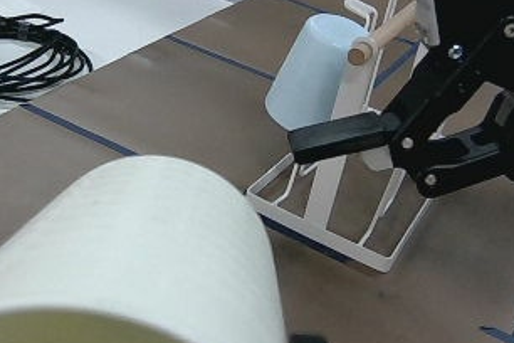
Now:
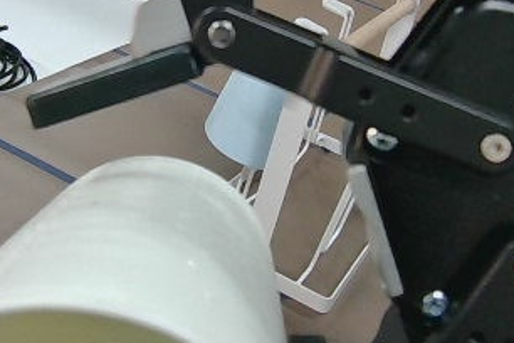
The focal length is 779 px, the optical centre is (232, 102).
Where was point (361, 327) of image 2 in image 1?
[421, 284]
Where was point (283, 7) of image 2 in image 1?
out of view
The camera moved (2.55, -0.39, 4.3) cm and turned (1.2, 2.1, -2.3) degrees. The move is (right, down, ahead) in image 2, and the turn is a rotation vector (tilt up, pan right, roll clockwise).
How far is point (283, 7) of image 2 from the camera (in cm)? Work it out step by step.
In image 1: out of view, so can't triangulate
Estimated depth ~ 112.9 cm
